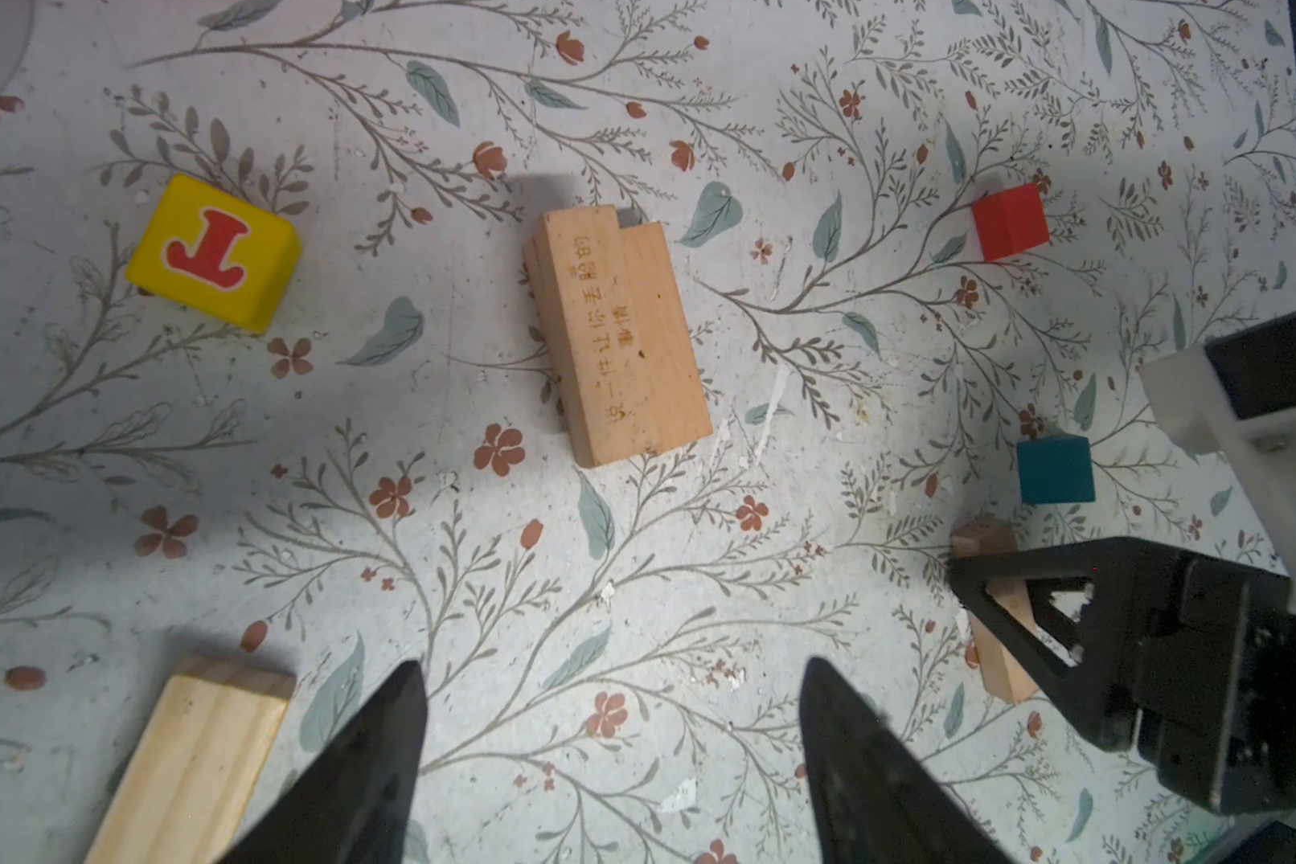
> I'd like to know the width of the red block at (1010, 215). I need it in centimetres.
3.3 centimetres
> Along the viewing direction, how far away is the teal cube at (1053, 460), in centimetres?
I'd estimate 27.6 centimetres.
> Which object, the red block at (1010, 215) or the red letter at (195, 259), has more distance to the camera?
The red block is more distant.
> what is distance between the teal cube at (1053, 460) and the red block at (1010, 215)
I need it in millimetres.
roughly 118 millimetres
